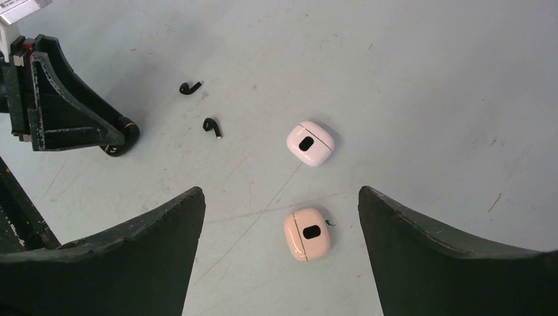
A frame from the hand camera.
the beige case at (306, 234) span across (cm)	4.3
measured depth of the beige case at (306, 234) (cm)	29.9
